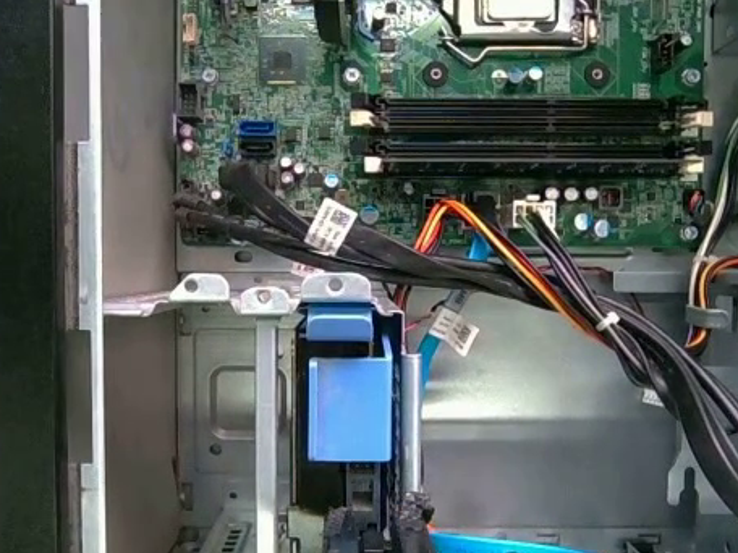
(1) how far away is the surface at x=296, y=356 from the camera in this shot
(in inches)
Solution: 6.3
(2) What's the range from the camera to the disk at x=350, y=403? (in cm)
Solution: 15.6
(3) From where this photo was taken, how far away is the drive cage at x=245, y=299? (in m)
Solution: 0.160
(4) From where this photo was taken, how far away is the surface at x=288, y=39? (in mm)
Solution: 296
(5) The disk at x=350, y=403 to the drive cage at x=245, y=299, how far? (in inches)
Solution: 1.4
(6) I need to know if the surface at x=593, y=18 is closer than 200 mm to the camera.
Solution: no
